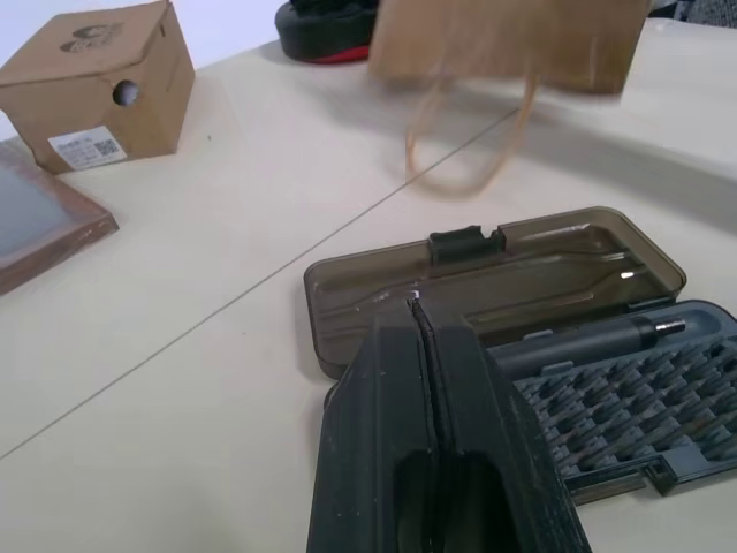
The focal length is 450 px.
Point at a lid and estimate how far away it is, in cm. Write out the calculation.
Location: (495, 277)
Opposite edges: (310, 323), (656, 246)
Apparent size = √((656 - 310)² + (323 - 246)²) = 354 px
Physical size ≈ 20.6 cm
Distance from the camera = focal length · physical size / apparent size = 450 · 20.6 / 354 = 26.2 cm
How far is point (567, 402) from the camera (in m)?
0.192
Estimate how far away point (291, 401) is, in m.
0.220
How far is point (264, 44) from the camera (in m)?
0.618
